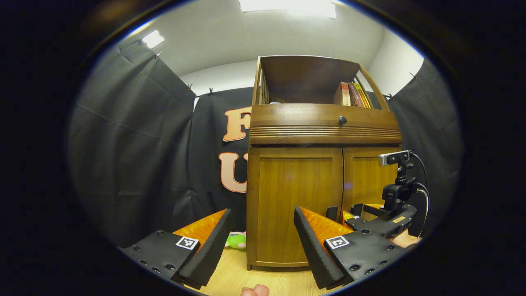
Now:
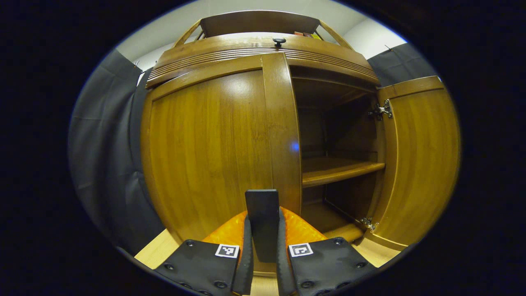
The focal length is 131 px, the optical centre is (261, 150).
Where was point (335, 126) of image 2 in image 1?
hidden
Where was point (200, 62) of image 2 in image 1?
[291, 134]
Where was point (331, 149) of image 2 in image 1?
hidden
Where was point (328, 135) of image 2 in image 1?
hidden
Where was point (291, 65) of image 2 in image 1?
[349, 143]
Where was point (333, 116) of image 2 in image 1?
hidden
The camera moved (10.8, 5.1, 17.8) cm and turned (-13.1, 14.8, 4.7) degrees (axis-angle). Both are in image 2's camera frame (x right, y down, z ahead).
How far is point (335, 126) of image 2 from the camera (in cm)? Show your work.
Same point in image 1: hidden, so can't triangulate
Depth by eye ≈ 45.6 cm
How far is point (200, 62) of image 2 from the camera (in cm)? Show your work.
Same point in image 1: (291, 134)
Lens distortion: too large to triangulate
Depth by eye ≈ 17.1 cm
